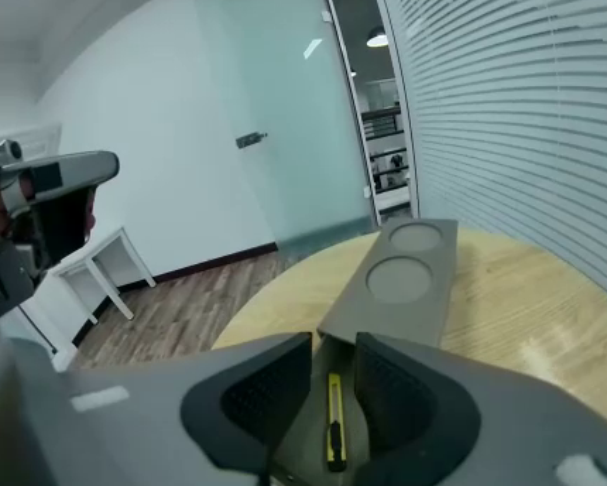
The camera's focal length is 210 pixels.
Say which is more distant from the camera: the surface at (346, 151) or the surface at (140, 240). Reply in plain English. The surface at (140, 240) is further away.
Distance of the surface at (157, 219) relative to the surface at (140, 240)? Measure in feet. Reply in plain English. My estimate is 1.3 feet.
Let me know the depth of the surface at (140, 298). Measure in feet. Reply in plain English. Its depth is about 6.8 feet.
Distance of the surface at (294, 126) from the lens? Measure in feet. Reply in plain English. 4.7 feet from the camera.
